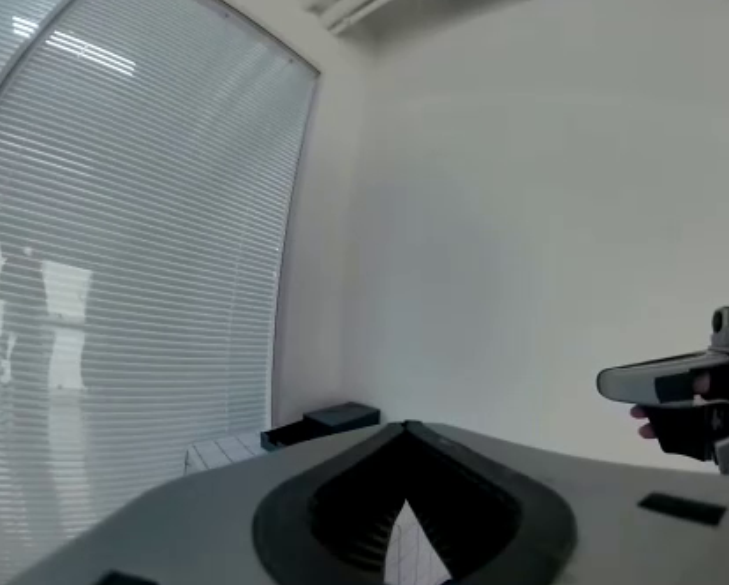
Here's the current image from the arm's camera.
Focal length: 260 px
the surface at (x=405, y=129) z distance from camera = 110.0 centimeters.
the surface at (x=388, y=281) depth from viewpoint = 101.0 centimeters.
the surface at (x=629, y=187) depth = 51.6 centimeters.
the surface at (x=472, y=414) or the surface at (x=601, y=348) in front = The surface at (x=601, y=348).
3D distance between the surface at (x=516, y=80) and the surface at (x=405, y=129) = 52.0 centimeters.
